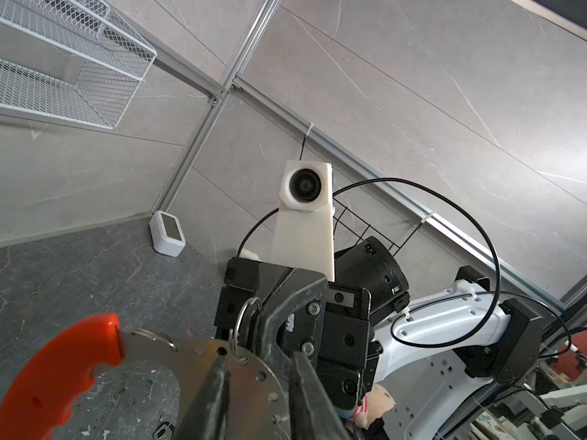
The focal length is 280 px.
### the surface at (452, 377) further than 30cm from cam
yep

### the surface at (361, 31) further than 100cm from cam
nope

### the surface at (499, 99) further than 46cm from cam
yep

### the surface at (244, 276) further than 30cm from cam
nope

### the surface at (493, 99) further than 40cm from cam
yep

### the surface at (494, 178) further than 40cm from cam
yep

